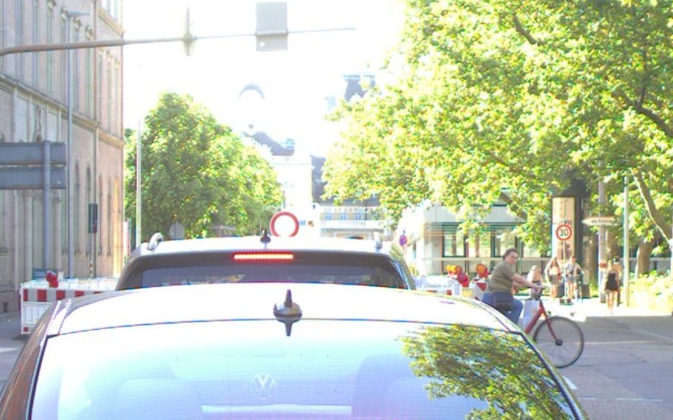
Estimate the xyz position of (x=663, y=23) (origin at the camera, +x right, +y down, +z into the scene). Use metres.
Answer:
(8.00, -4.54, 65.34)

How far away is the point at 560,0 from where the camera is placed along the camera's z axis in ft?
238

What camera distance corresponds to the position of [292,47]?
48.1 m

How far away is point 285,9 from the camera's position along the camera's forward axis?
48.1m

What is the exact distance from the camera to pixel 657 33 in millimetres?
65674

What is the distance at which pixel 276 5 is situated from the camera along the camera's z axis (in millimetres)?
48031

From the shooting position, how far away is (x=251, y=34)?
48.0 metres

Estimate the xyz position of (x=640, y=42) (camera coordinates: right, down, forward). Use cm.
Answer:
(749, -409, 6560)

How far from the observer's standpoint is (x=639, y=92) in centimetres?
6919

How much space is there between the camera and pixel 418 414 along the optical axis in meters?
6.74

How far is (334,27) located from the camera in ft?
157
